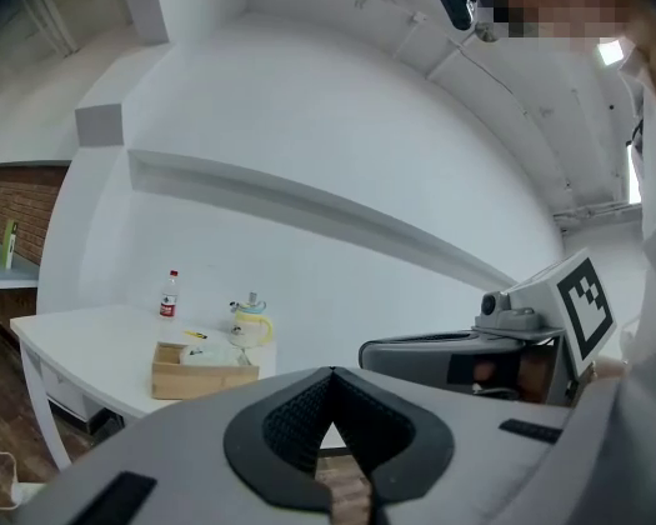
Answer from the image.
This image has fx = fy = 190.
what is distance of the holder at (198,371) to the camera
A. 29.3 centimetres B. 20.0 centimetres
A. 29.3 centimetres
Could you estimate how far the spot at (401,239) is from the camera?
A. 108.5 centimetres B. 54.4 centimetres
A. 108.5 centimetres
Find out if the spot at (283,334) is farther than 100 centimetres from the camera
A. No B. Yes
A. No
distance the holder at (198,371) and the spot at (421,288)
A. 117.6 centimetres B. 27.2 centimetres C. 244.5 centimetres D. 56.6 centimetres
A. 117.6 centimetres
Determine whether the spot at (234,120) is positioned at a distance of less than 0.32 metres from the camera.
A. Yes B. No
B. No
